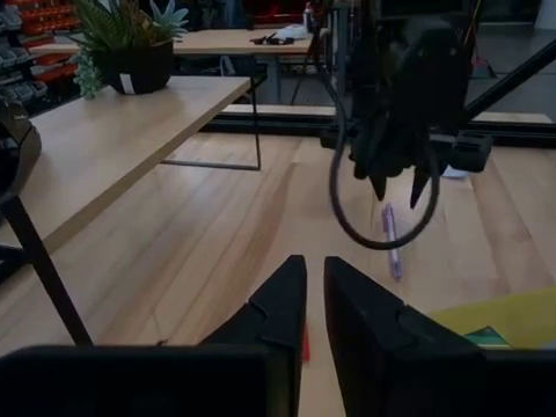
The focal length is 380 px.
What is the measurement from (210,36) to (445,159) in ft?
8.316

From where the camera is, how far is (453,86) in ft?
0.933

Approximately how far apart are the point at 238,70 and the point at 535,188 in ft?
8.686

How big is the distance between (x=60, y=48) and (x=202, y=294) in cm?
307.8

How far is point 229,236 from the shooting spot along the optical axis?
1.568ft

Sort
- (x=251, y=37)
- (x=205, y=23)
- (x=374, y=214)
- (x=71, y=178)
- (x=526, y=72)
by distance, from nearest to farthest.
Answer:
(x=71, y=178) < (x=374, y=214) < (x=526, y=72) < (x=251, y=37) < (x=205, y=23)

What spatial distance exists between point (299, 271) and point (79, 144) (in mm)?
341

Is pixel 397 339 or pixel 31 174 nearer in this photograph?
pixel 397 339

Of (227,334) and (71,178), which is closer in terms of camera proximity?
(227,334)

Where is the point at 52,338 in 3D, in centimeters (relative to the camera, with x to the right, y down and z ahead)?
(-21.2, 12.3, 35.3)

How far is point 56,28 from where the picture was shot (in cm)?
367.8

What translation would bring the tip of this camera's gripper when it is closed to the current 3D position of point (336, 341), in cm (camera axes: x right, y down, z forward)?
(0.2, 1.2, -2.0)

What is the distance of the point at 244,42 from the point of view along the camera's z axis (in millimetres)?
2202

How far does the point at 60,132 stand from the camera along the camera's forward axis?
0.388 metres

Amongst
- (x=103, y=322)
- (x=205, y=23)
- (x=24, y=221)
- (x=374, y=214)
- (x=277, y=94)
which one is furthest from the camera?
(x=205, y=23)

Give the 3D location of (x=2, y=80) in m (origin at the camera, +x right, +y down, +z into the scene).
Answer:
(-2.630, -1.223, 3.613)

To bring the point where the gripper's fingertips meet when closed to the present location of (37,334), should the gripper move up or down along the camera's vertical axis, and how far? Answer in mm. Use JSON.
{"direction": "down", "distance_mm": 100}

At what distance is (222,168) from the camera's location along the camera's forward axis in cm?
64.7

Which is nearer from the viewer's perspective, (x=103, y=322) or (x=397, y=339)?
(x=397, y=339)

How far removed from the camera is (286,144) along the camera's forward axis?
0.724 metres

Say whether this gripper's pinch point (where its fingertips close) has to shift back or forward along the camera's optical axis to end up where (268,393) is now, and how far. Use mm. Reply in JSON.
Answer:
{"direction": "back", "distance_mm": 73}

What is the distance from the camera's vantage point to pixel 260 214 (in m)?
0.517

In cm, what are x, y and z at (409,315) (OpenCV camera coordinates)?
(2.4, 2.0, 6.9)

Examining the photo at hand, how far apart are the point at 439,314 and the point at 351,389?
30.2 cm

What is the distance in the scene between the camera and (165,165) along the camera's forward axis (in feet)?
2.216

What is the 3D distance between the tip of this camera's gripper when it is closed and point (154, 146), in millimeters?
279

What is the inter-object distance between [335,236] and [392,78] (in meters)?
0.227
